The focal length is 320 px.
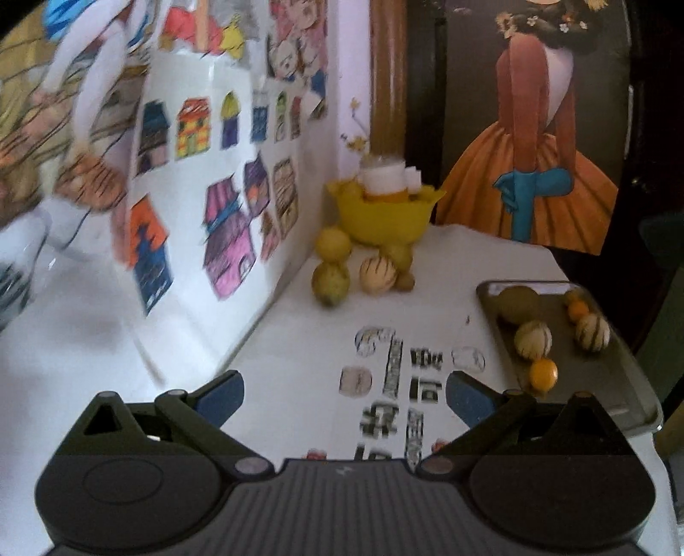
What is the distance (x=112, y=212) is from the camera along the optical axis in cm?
15.3

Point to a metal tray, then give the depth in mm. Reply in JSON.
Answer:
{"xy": [599, 377], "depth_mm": 283}

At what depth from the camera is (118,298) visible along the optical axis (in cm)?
17.0

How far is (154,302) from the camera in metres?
0.20

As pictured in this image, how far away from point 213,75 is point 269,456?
1.050 ft

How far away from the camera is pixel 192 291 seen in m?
0.24

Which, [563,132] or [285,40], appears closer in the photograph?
[285,40]

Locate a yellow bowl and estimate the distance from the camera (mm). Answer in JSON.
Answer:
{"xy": [385, 218], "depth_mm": 512}

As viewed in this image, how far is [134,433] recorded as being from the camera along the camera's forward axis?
6.3cm

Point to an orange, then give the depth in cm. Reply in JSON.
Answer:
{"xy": [543, 374], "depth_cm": 27.1}

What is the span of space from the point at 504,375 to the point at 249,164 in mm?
349

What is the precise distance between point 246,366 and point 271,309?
10.5 cm

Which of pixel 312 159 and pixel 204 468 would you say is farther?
pixel 312 159

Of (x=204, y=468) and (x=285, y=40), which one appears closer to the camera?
(x=204, y=468)

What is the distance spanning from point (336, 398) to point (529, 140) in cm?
84.4

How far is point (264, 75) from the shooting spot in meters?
0.28

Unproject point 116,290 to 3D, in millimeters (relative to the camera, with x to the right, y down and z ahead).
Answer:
(-149, -4, 168)

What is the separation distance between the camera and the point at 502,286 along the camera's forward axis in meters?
0.45

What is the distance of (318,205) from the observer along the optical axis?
1.777 ft

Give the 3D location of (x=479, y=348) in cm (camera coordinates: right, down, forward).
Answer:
(15.9, 6.1, 34.8)

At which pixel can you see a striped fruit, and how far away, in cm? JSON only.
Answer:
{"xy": [377, 275], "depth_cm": 42.2}

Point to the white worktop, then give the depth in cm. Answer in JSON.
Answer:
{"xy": [308, 338], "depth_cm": 36.3}
